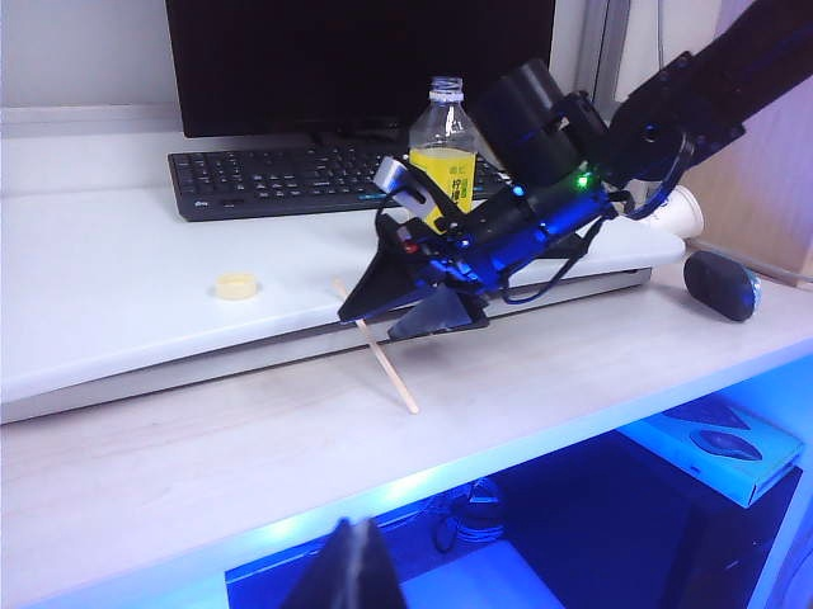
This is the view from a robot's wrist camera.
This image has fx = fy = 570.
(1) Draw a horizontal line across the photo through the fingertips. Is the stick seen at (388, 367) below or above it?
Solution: Above
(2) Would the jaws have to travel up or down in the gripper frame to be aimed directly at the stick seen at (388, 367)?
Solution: Down
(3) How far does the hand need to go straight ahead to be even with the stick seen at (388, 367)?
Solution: Approximately 33.5 centimeters
